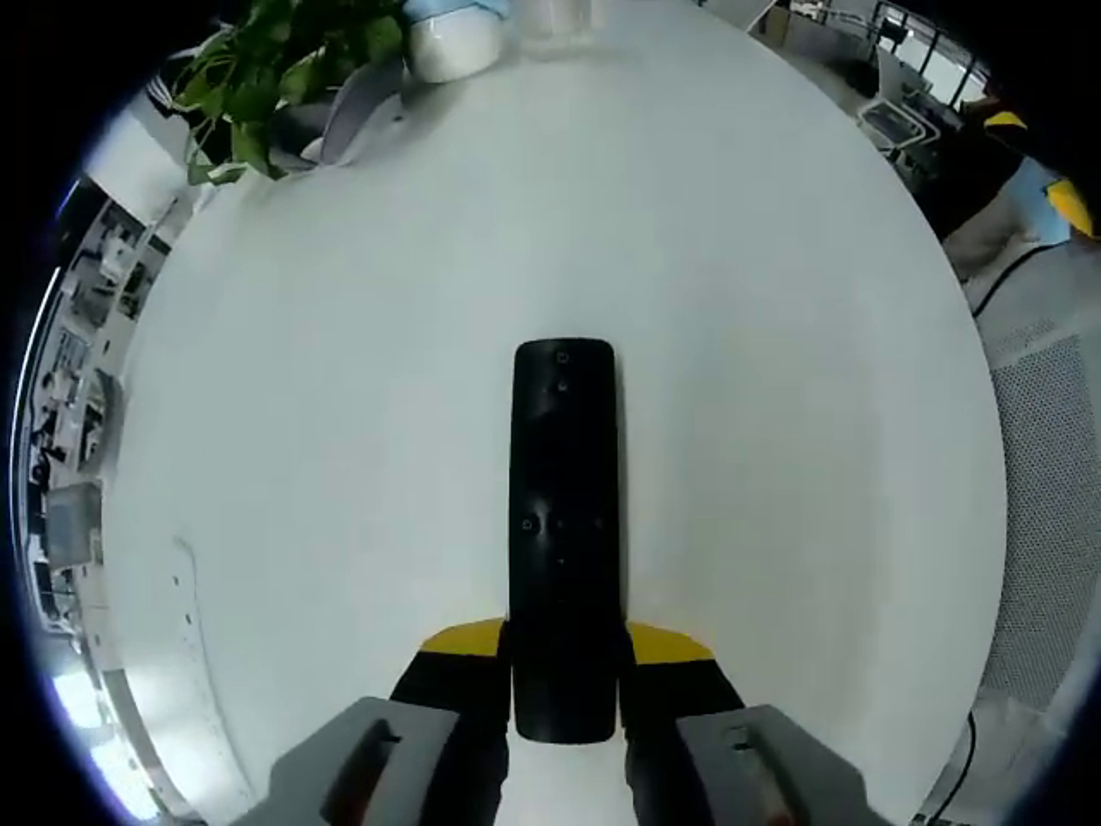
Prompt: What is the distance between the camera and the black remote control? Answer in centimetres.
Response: 11.5

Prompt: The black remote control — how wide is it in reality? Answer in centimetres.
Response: 3.5

